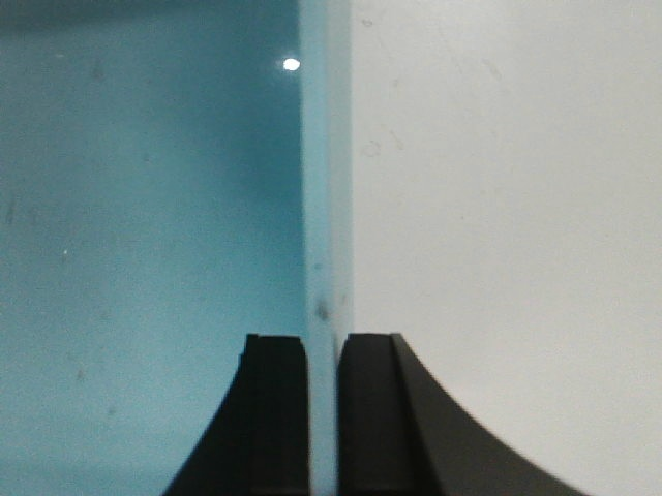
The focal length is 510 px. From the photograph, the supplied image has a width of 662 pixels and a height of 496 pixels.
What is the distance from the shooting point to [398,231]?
0.829 ft

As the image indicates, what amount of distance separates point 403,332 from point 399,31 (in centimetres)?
14.6

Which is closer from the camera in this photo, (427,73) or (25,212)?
(25,212)

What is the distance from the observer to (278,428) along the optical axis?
0.08 m

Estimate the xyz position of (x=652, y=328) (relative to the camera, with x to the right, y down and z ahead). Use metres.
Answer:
(0.160, 0.048, 0.256)

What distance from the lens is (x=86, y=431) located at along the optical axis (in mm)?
217

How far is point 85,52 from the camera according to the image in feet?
0.67

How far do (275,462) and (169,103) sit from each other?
6.71 inches

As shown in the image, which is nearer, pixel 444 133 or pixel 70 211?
pixel 70 211

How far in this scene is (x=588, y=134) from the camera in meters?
0.25

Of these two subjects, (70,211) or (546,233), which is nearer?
(70,211)

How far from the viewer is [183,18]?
20.8 centimetres

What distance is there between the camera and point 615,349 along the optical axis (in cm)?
25.9

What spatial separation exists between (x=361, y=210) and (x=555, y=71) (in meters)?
0.11

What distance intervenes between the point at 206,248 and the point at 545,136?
0.17 metres

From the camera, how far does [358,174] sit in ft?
0.81

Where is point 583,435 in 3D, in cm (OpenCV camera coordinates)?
(13.0, 10.5, 26.5)

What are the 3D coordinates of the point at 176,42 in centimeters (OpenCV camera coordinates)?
(-6.2, -7.6, 20.8)

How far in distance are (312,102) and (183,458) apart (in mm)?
162

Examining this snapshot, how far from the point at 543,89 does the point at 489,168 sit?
4.4 cm

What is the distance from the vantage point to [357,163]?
0.24 metres
